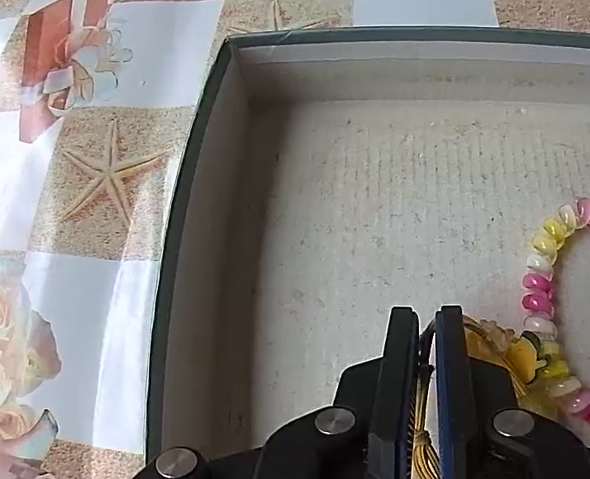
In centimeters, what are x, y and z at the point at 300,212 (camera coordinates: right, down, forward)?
(0.2, -0.9, 17.0)

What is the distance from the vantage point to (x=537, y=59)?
0.151 meters

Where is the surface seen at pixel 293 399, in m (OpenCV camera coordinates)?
(-0.002, 0.047, 0.147)

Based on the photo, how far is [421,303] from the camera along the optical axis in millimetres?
150

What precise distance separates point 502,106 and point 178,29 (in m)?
0.151

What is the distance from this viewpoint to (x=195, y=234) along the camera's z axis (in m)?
0.147

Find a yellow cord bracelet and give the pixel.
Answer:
(424,443)

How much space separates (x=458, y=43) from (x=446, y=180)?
0.046 m

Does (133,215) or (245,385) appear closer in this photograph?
(245,385)

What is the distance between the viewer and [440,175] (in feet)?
0.542

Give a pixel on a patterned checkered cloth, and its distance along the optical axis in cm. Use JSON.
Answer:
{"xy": [10, 204], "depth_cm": 19.2}

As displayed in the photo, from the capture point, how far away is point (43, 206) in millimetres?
190

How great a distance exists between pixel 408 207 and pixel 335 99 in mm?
52

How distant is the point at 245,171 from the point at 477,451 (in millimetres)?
131

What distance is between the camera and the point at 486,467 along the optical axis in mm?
68

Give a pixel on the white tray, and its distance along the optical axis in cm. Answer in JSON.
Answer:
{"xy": [506, 56], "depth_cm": 15.3}

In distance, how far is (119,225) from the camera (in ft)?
0.605

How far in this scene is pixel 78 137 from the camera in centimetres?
20.1

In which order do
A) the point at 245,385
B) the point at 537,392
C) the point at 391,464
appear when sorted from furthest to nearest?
the point at 245,385 → the point at 537,392 → the point at 391,464

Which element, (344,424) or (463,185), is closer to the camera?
(344,424)
